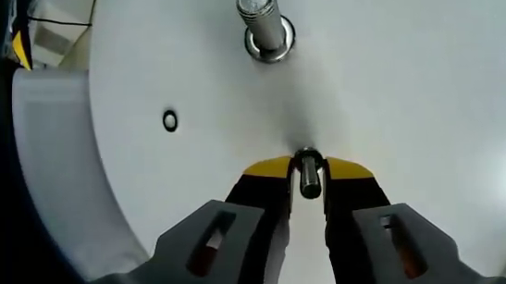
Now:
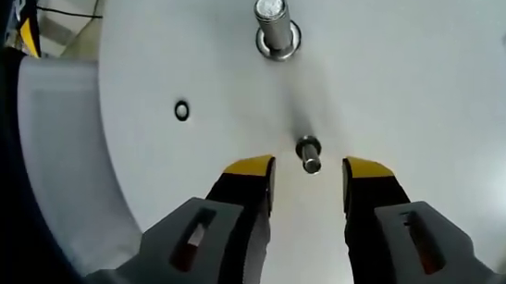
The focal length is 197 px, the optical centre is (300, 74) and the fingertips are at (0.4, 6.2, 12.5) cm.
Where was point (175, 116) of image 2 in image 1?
[163, 126]
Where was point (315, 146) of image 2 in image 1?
[316, 159]
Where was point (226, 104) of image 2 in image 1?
[216, 112]
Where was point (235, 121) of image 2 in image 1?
[226, 131]
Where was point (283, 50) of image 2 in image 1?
[276, 50]
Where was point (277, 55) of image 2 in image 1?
[270, 57]
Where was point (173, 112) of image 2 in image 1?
[162, 122]
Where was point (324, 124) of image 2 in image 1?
[324, 130]
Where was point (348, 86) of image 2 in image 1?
[349, 87]
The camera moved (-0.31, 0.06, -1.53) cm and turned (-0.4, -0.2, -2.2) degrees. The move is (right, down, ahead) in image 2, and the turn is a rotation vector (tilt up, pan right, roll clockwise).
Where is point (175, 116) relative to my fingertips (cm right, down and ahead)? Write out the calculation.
In image 1: (163, 126)
Lens distortion: too large to triangulate
Estimated depth ≈ 15.9 cm
Right of the camera ≈ -12.0 cm
Down from the camera ≈ 4.1 cm
From the fingertips = (right, down, depth) − fingertips = (-12.0, 4.1, 15.9) − (0.4, 6.2, 12.5) = (-12.4, -2.1, 3.4) cm
If I closed now, would that point be between the fingertips? no
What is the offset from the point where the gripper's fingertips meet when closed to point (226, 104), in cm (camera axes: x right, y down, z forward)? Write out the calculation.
In image 1: (216, 112)
Lens distortion: too large to triangulate
Estimated depth ≈ 16.1 cm
Right of the camera ≈ -6.4 cm
Down from the camera ≈ 2.6 cm
From the fingertips = (right, down, depth) − fingertips = (-6.4, 2.6, 16.1) − (0.4, 6.2, 12.5) = (-6.8, -3.6, 3.6) cm
If I closed now, would that point be between the fingertips? no
